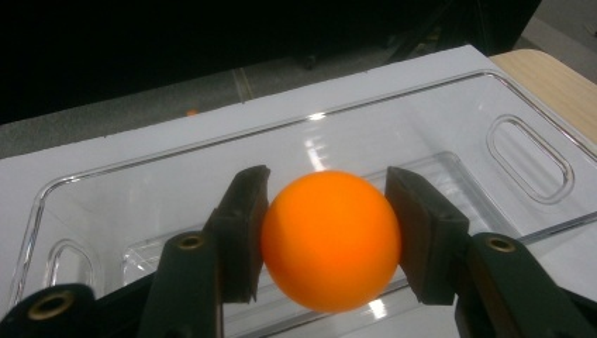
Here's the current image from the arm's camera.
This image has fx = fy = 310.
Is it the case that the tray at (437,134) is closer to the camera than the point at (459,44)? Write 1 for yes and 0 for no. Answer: 1
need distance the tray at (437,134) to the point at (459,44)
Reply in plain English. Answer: 126 cm or so.
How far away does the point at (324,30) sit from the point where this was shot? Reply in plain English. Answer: Somewhere near 107 cm.
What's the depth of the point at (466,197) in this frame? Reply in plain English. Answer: Estimated at 21 cm.
